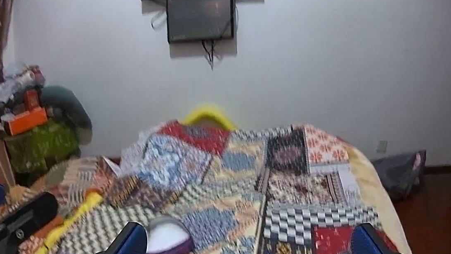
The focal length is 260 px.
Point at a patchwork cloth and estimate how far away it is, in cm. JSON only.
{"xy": [285, 152], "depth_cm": 86.9}
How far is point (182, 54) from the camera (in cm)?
145.4
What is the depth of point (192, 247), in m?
0.423
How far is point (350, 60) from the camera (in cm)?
144.0
